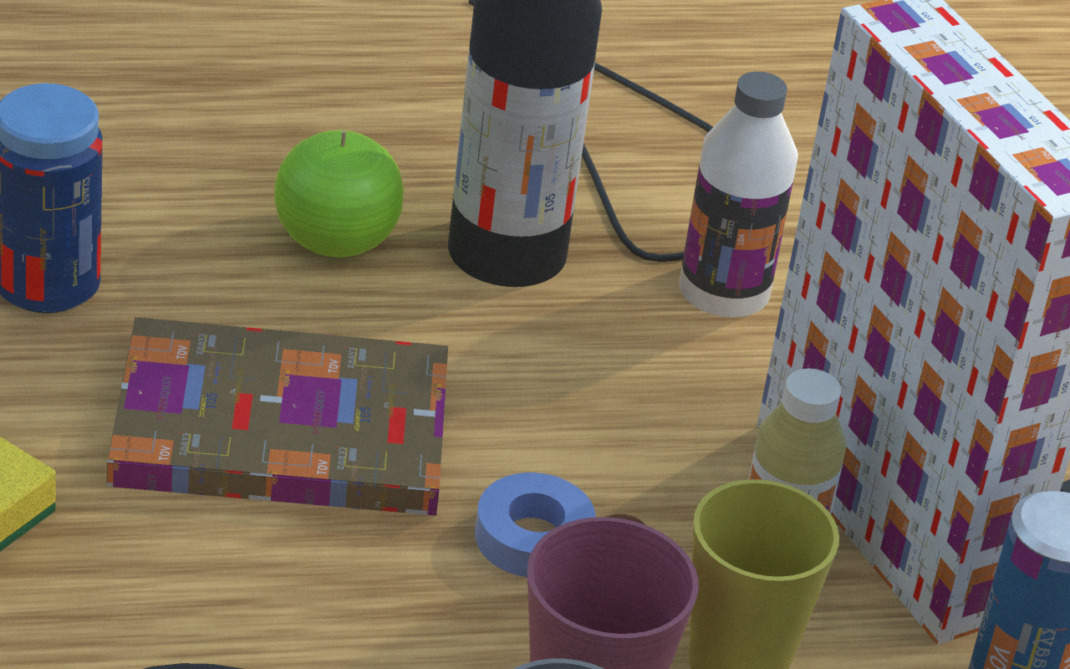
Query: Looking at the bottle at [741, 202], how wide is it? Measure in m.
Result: 0.06
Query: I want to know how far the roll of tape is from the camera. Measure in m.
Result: 1.66
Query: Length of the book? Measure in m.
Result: 0.19
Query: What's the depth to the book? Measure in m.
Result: 1.69
